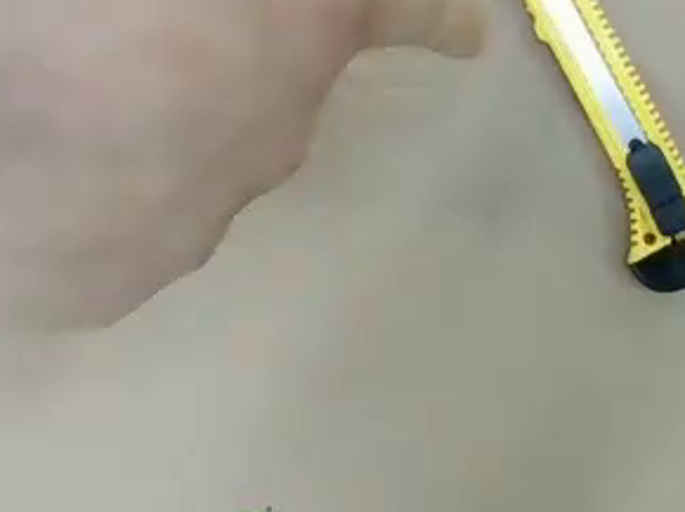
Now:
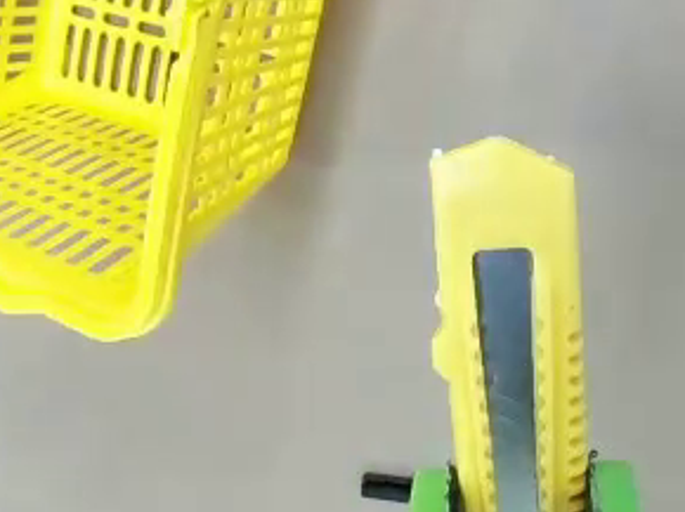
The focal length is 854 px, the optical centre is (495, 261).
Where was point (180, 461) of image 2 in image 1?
out of view
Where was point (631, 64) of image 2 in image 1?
[562, 120]
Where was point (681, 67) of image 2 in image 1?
[628, 134]
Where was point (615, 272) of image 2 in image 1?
[491, 394]
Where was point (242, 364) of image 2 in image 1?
out of view
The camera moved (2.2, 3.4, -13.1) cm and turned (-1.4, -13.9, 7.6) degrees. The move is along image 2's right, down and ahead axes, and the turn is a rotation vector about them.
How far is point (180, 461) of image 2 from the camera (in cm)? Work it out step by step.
Match in image 1: out of view, so can't triangulate
Depth by eye ~ 56.2 cm
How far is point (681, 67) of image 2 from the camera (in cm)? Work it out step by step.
Match in image 1: (628, 134)
Lens distortion: too large to triangulate
Depth by eye ~ 42.7 cm
